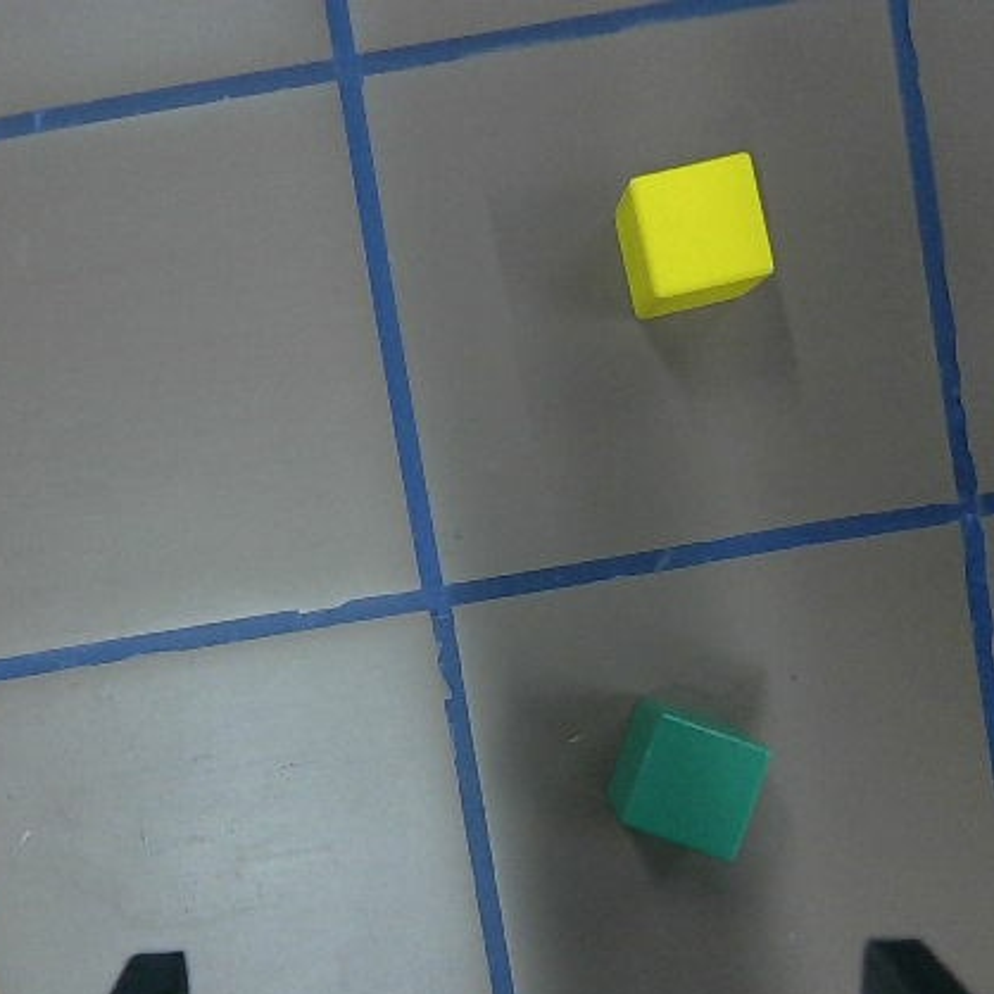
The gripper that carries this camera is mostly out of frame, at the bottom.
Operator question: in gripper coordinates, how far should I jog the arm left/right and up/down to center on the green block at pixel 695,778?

right 92 mm and down 57 mm

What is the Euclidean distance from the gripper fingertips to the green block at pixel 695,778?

303 mm

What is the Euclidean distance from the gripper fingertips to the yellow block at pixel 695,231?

353 mm

